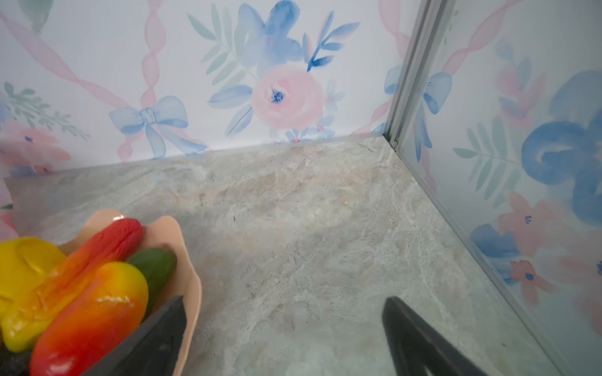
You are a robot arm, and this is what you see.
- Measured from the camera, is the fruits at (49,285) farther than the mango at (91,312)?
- Yep
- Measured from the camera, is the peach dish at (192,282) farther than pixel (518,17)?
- Nope
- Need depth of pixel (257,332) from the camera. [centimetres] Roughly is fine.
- About 22 centimetres
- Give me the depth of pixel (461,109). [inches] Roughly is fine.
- About 13 inches
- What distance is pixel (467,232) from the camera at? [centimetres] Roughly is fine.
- About 34 centimetres
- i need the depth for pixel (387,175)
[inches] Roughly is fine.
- About 15 inches
